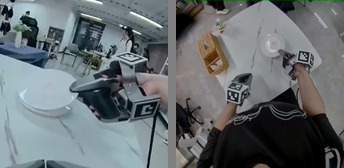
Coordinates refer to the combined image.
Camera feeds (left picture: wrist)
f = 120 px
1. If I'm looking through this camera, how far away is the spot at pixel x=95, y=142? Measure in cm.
24.0 cm.
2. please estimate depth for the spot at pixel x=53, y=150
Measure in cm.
17.7 cm.
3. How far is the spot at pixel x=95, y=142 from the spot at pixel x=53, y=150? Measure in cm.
9.9 cm.
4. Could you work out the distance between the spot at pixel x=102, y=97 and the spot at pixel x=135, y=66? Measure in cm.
10.1 cm.
